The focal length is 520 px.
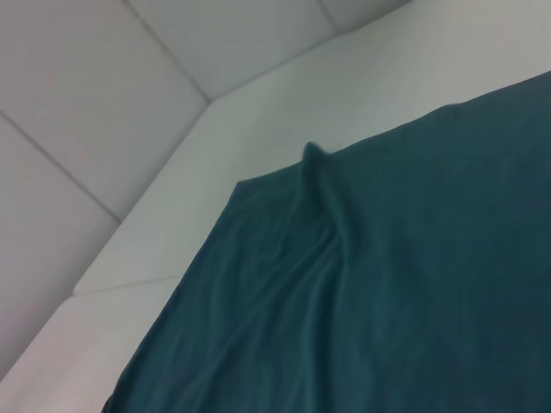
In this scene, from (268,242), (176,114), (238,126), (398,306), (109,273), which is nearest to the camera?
(398,306)

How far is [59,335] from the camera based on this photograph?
0.825 metres

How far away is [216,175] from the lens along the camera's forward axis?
0.895 m

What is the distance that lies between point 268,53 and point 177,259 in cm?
55.8

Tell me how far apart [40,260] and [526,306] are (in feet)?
2.809

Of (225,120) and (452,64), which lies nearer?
(452,64)

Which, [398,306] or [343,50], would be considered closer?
[398,306]

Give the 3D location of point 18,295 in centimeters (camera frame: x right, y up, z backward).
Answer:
(-46.0, -15.2, -92.7)

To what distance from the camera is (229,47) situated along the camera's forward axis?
112.8cm

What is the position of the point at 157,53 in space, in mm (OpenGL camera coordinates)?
(-269, 342, -1154)

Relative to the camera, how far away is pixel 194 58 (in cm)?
117.5

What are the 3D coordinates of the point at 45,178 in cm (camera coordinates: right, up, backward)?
(-43.4, 5.6, -97.3)

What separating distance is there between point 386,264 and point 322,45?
711 millimetres

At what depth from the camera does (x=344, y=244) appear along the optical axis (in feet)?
1.673

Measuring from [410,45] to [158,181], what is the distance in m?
0.566

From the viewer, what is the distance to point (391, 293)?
427 millimetres

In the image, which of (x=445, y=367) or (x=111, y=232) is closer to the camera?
(x=445, y=367)

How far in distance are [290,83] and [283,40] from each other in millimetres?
132

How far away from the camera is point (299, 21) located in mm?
1035

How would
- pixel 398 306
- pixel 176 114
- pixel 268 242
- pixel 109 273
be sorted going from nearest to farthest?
pixel 398 306 → pixel 268 242 → pixel 109 273 → pixel 176 114

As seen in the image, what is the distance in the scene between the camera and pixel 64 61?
3.303 feet

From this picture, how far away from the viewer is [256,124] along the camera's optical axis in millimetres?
956

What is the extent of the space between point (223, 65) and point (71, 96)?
0.333m
